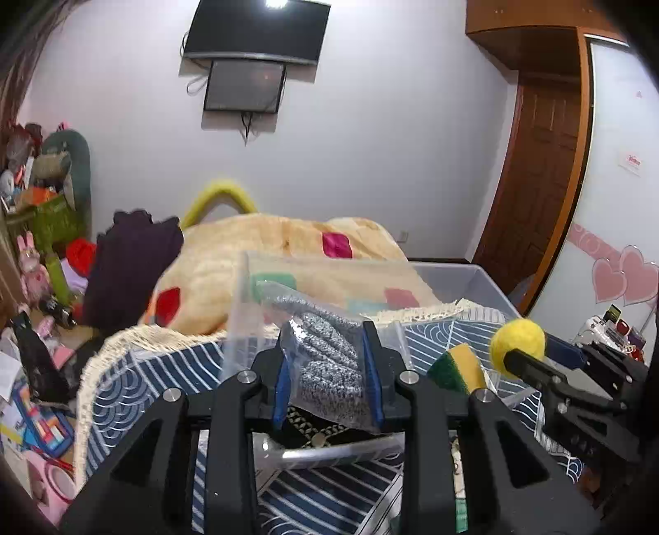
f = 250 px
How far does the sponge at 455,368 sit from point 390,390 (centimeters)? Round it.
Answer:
14 centimetres
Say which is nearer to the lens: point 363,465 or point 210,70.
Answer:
Point 363,465
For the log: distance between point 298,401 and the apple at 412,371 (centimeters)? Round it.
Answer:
I can't tell, because I don't see any apple.
